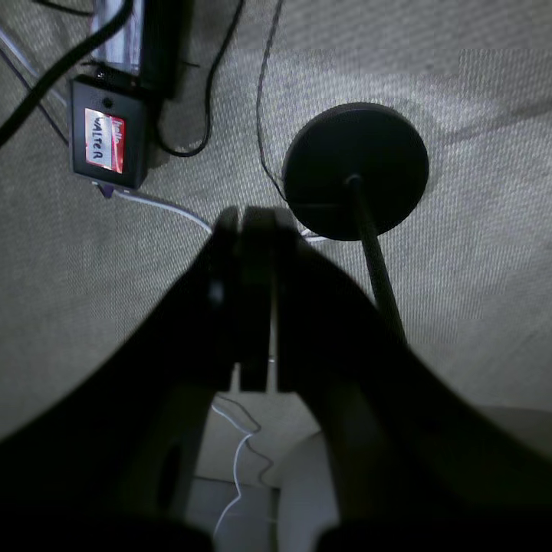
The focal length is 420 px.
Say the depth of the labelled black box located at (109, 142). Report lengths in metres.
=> About 0.528 metres.
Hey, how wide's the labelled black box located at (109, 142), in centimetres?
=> Around 10.0 centimetres across.
